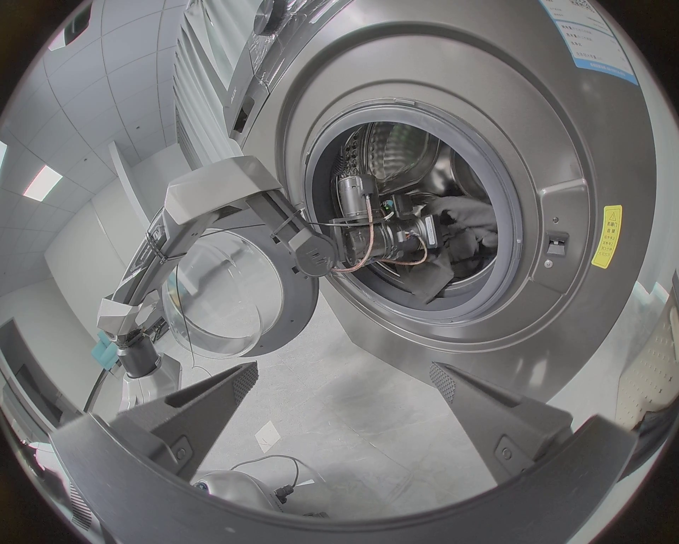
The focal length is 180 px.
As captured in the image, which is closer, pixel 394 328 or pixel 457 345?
pixel 457 345

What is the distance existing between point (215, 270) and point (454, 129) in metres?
0.450

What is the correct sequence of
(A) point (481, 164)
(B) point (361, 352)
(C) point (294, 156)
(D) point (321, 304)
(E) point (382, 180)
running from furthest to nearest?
(D) point (321, 304), (B) point (361, 352), (E) point (382, 180), (C) point (294, 156), (A) point (481, 164)

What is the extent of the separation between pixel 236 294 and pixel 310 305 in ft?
0.577

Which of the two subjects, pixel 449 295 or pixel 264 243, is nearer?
pixel 449 295

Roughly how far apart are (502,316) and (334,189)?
1.121 ft

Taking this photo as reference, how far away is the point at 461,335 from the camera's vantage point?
254 millimetres

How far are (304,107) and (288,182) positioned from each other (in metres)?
0.150

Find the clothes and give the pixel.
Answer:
[471, 216]

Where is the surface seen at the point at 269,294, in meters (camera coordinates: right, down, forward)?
(-0.160, 0.051, 0.402)

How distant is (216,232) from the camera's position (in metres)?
0.322

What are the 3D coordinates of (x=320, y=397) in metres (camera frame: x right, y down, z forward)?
(-0.065, 0.421, 0.542)

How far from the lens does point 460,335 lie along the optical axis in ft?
0.839

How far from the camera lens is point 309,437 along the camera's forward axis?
0.431 m

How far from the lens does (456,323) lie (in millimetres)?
245

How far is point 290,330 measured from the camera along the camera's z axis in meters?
0.454

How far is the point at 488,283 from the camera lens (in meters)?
0.169

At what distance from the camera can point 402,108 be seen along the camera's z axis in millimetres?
121
